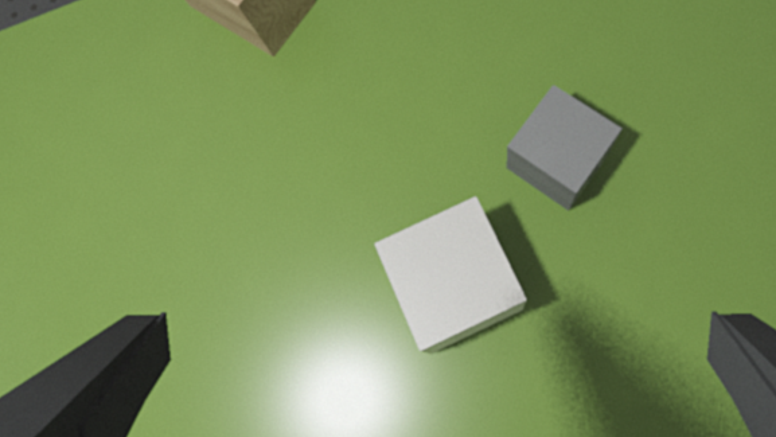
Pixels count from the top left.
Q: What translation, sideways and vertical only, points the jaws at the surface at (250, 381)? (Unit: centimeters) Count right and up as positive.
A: [-10.1, -16.1]
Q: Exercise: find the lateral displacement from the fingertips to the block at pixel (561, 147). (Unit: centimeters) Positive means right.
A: 6.5
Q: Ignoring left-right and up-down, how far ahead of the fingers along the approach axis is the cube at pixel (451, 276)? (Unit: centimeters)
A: 19.7
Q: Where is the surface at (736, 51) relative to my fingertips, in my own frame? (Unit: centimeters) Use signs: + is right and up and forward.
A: [17.9, 0.7, 30.8]
